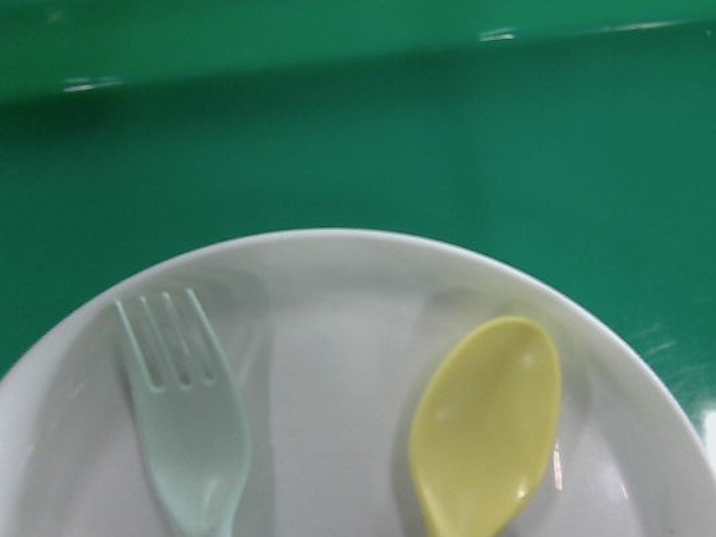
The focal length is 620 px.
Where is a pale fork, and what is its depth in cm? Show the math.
Position in the image: (187, 407)
Opposite edges: (139, 442), (246, 421)
Size in pixels = √((246 - 139)² + (442 - 421)²) = 109 px
True size ≈ 2.6 cm
Depth = focal length · true size / size in pixels = 620 · 2.6 / 109 = 14.8 cm
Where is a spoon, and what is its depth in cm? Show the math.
Position in the image: (482, 427)
Opposite edges: (409, 443), (553, 443)
Size in pixels = 553 - 409 = 144 px
True size ≈ 3.4 cm
Depth = focal length · true size / size in pixels = 620 · 3.4 / 144 = 14.6 cm
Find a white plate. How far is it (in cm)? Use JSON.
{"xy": [335, 321], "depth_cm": 15.0}
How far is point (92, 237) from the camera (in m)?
0.15
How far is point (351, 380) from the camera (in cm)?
15.0
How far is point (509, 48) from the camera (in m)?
0.15
